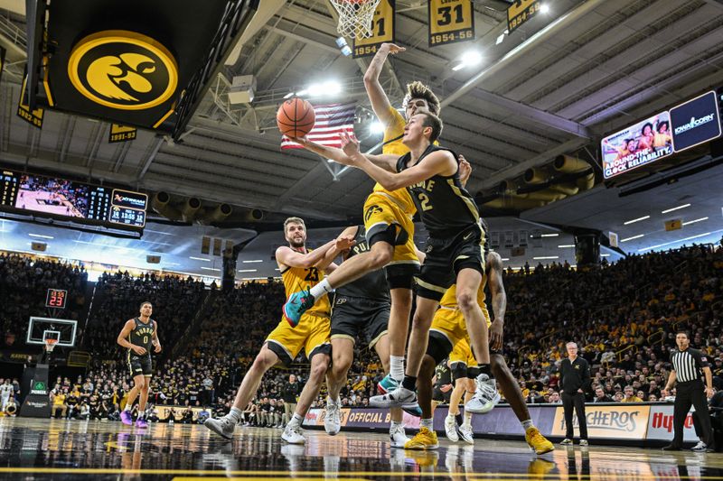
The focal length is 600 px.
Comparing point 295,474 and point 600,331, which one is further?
point 600,331

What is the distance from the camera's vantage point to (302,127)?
5445mm

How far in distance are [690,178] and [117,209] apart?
19624 millimetres

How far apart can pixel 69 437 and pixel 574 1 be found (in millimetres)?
14563

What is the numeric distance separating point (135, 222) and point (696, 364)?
1706 centimetres

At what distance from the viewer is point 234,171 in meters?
26.7

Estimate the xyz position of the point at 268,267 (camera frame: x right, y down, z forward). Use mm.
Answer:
(-5991, 1753, 39062)

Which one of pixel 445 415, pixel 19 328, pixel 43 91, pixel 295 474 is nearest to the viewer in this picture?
pixel 295 474

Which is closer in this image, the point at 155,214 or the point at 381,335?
the point at 381,335

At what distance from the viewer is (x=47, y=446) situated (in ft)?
12.1

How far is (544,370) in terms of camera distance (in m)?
18.2

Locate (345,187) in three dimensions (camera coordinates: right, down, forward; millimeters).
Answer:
(-729, -2457, 27828)

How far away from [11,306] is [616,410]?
93.5 ft

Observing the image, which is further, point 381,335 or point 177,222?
point 177,222

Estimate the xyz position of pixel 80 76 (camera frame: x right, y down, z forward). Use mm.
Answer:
(-3250, -1905, 6996)

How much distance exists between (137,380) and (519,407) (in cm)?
760

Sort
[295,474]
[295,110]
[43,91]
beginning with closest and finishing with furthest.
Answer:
[295,474]
[295,110]
[43,91]

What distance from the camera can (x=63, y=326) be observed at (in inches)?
1040

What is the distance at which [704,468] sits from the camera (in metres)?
4.21

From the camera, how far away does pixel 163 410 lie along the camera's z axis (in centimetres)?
2295

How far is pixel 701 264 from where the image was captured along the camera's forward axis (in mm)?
21109

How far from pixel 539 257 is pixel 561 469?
30737mm

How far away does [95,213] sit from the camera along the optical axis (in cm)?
1977
